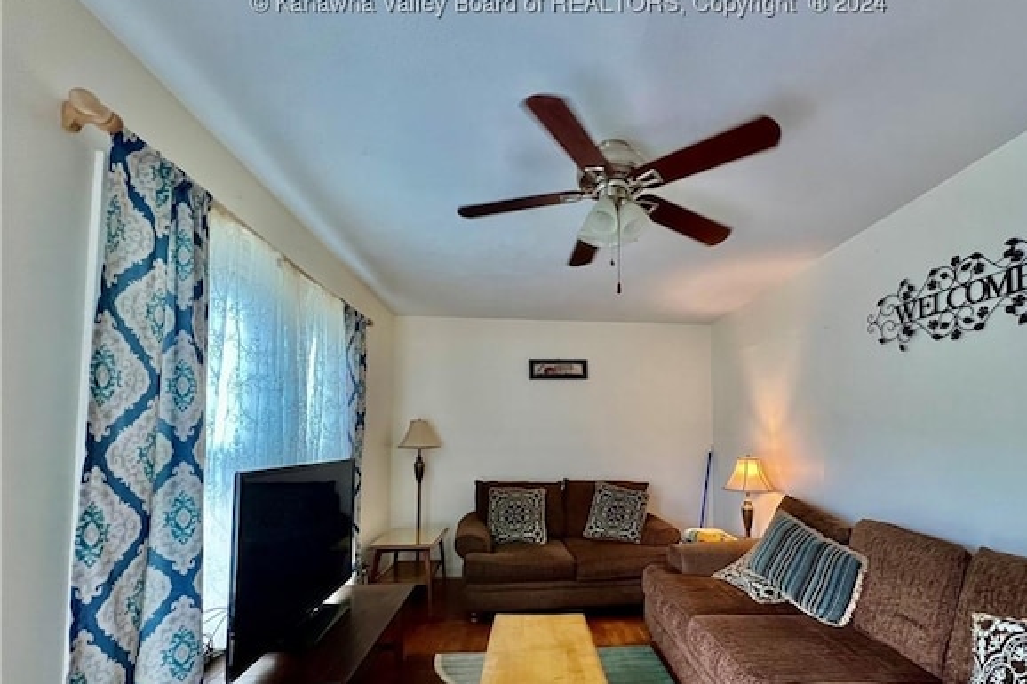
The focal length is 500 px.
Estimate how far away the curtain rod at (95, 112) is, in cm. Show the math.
Edge pixels: (60, 121), (122, 120)
Actual size ~ 15.4 cm
Apparent size = sqrt((122 - 60)**2 + (121 - 120)**2) = 62 px
Distance from the camera = focal length * actual size / apparent size = 500 * 15.4 / 62 = 124.2 cm
